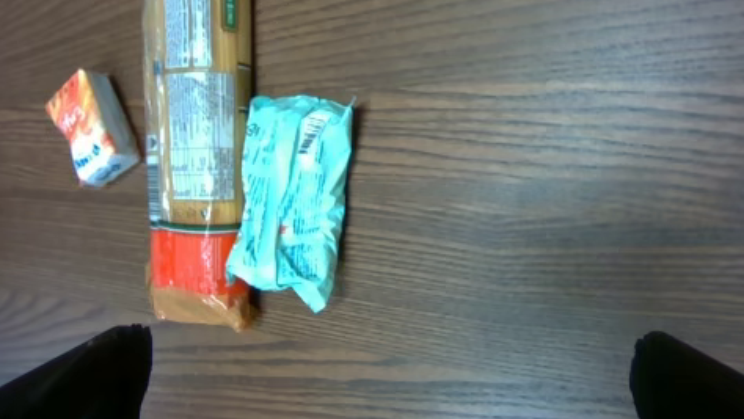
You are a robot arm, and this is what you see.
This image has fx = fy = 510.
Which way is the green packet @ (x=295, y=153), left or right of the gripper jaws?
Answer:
I'm going with left.
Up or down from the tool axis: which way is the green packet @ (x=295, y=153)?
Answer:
Move down.
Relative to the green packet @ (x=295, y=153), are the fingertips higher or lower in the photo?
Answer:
In the photo, the fingertips appear lower than the green packet @ (x=295, y=153).
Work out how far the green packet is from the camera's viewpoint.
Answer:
Somewhere near 0.305 metres.
